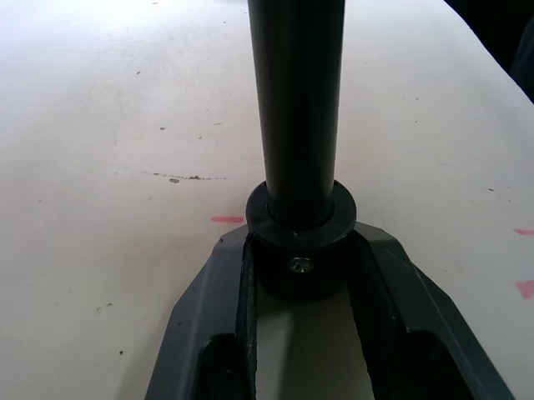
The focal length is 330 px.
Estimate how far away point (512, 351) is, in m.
0.086
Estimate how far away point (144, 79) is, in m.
0.196
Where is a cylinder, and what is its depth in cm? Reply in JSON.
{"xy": [288, 118], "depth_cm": 6.3}
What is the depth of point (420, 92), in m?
0.183
